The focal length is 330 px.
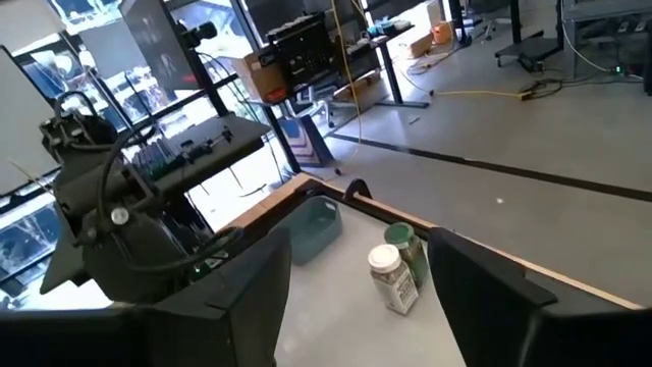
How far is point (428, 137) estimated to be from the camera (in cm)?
288.3

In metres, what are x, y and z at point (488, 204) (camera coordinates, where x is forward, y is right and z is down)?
(1.924, 0.912, 0.119)

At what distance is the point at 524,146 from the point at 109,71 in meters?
3.415

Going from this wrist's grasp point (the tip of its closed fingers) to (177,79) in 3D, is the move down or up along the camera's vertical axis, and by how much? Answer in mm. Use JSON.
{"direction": "up", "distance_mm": 359}

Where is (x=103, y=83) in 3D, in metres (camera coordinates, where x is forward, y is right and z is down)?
(2.882, -2.014, -0.888)

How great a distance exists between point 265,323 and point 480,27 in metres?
5.552

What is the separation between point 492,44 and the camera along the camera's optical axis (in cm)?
435.1

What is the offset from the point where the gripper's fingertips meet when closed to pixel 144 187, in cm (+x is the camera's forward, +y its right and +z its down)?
(21.9, -19.8, -1.5)

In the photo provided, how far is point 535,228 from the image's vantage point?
1655 mm

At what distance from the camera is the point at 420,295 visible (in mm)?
521

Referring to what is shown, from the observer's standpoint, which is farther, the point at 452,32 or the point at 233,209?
the point at 452,32

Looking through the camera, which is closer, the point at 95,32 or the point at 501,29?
the point at 95,32

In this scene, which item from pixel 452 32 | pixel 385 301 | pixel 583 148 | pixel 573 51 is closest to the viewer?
pixel 385 301

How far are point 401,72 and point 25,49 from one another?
407.2cm

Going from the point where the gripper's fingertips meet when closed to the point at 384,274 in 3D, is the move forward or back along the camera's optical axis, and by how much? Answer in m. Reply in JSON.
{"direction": "forward", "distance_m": 0.350}

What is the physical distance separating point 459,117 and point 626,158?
132.7 centimetres

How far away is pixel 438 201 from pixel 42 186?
10.230 ft

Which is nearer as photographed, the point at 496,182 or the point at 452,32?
the point at 496,182

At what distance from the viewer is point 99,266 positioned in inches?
10.21

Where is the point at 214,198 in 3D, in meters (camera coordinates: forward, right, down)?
(3.072, -1.095, 0.132)

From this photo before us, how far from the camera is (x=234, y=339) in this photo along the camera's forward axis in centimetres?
6.1

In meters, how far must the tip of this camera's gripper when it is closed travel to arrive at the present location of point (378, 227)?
0.593

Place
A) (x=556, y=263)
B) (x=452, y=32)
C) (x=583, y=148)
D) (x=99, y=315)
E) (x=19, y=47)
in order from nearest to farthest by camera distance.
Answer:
(x=99, y=315) < (x=556, y=263) < (x=583, y=148) < (x=19, y=47) < (x=452, y=32)

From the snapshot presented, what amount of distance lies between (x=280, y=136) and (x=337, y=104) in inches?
48.73

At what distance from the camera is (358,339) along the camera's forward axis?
49.5 centimetres

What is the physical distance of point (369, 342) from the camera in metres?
0.486

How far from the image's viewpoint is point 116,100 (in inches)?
116.75
